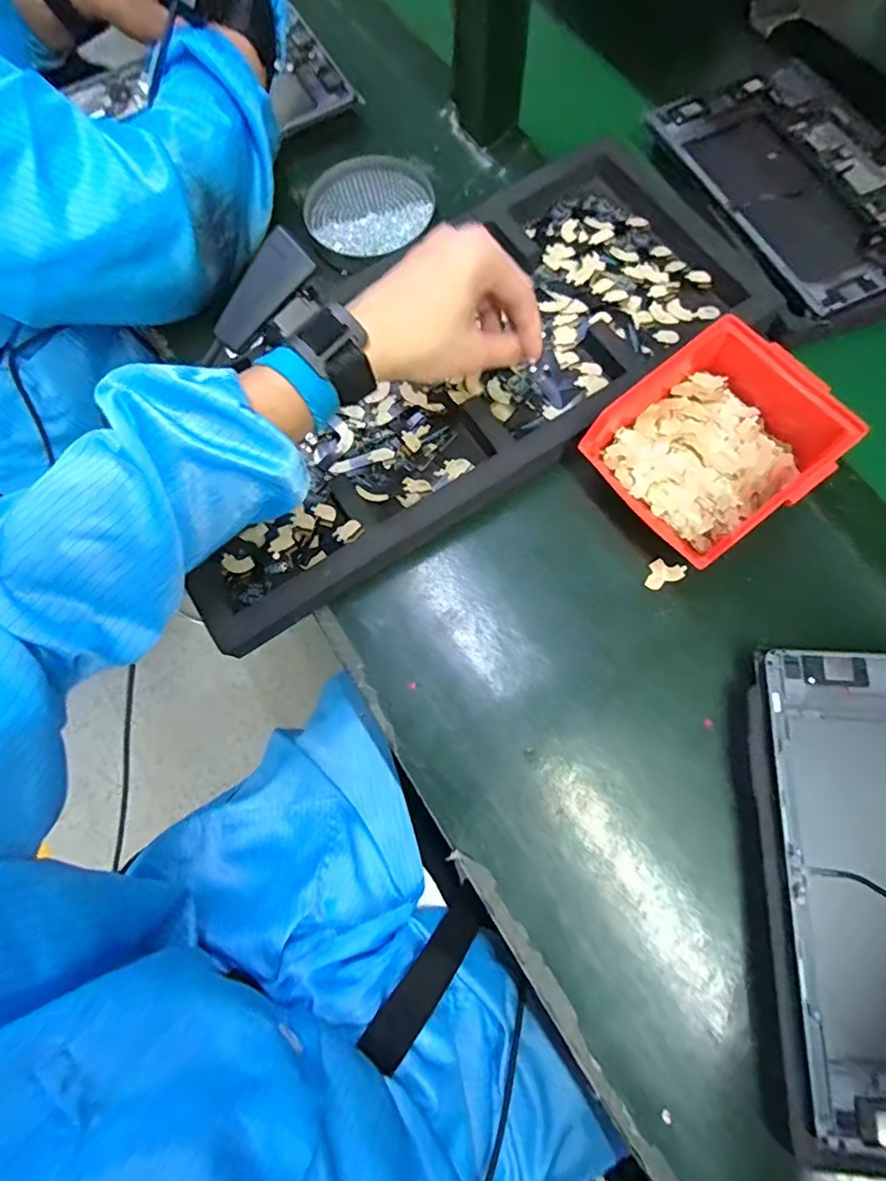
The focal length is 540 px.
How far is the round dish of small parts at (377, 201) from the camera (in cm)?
49.3
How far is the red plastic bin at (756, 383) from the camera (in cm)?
37.9
